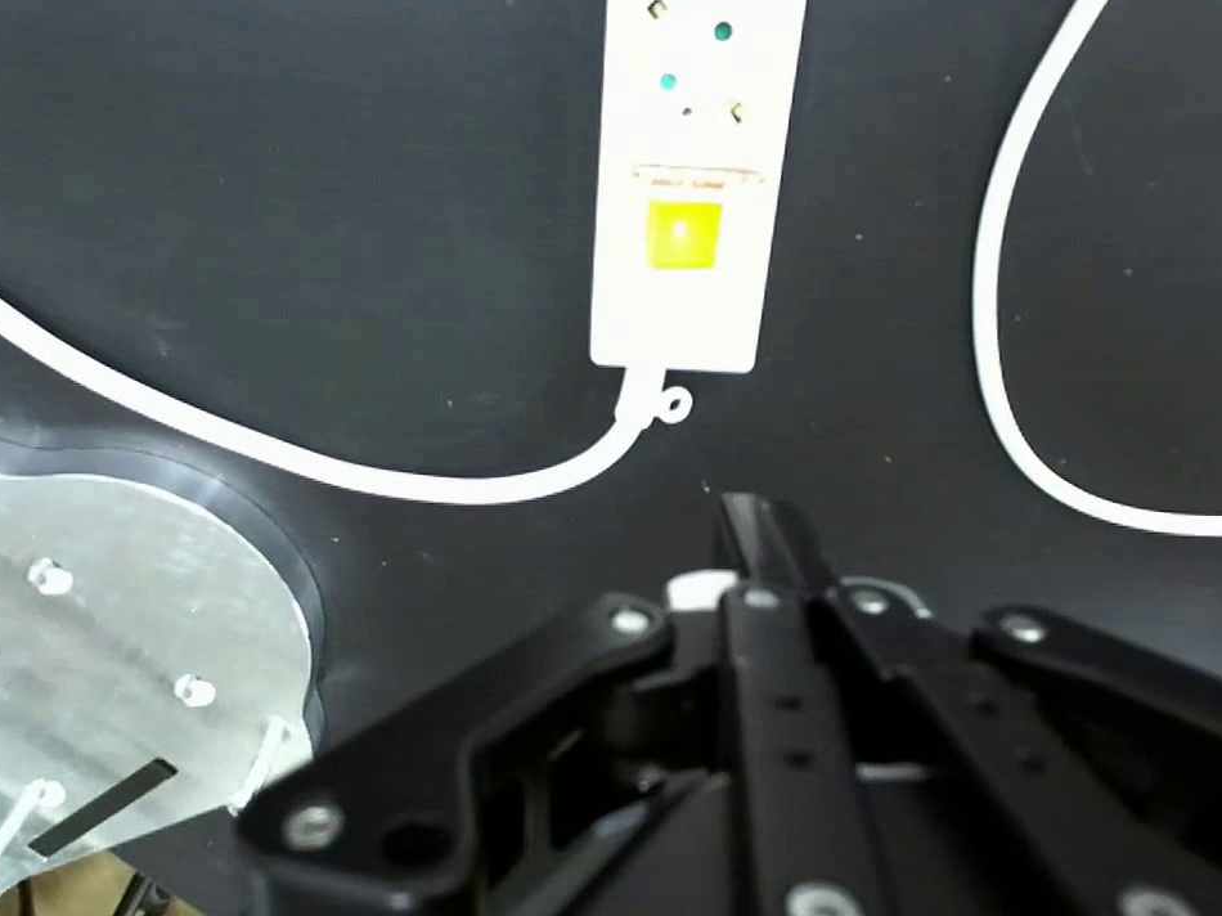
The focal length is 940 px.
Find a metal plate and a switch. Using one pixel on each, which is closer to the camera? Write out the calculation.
Metal plate: at (48, 663), depth: about 37.6 cm
Switch: at (682, 223), depth: about 26.4 cm
Comparison: 26.4 < 37.6
Closer: switch
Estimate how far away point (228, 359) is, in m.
0.329
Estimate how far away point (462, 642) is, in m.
0.387
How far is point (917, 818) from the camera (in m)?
0.090
